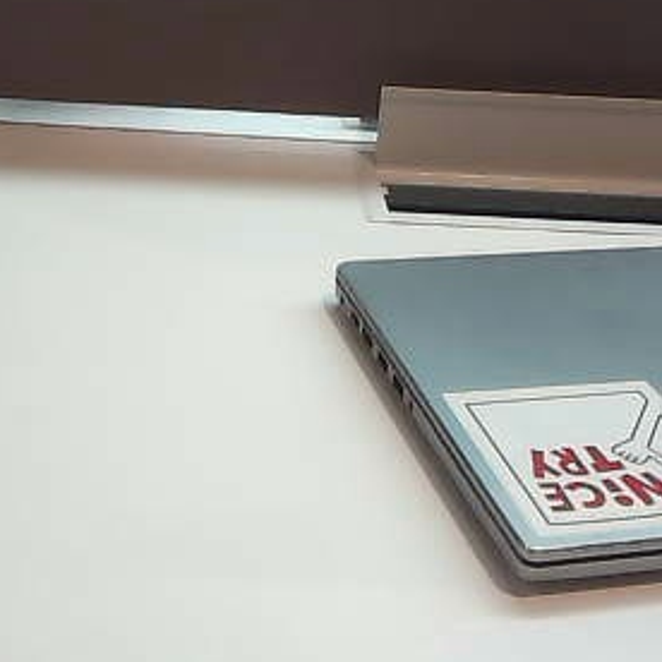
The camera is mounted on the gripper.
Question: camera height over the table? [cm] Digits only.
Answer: 24.5

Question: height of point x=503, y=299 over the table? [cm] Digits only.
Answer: 2.1

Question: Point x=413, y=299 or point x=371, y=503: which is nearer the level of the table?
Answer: point x=371, y=503

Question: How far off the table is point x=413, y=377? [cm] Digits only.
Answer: 2.0

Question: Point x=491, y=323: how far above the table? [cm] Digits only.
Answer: 2.0

